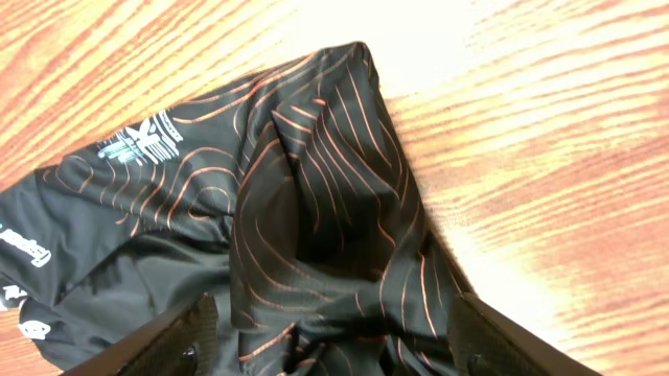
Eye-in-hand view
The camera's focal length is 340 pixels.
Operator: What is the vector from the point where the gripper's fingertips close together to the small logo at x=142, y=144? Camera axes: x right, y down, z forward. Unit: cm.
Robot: [-12.6, -6.3, 13.1]
